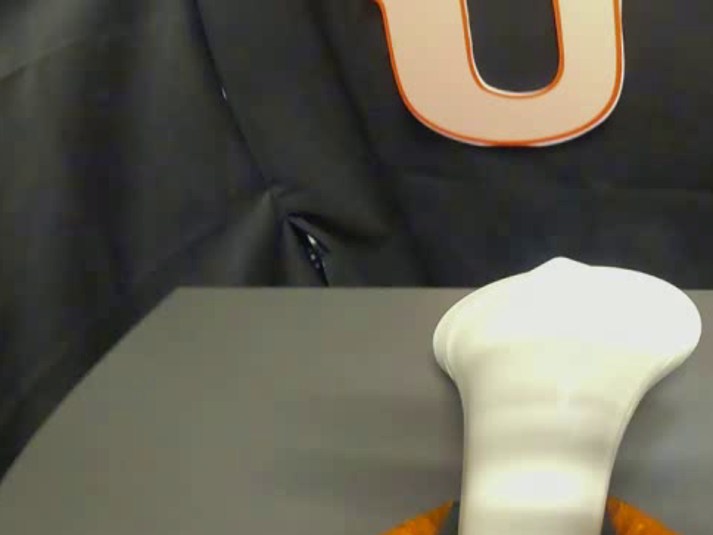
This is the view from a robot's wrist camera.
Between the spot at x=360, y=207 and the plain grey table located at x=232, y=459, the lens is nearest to the plain grey table located at x=232, y=459.
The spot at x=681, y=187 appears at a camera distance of 49.6cm.
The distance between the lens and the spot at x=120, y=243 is 60.4cm.
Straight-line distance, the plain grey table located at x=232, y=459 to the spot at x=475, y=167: 55.3cm.
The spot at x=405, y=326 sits 26.3cm from the camera.
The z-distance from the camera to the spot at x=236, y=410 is 23.4cm.
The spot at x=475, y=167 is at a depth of 64.1cm.
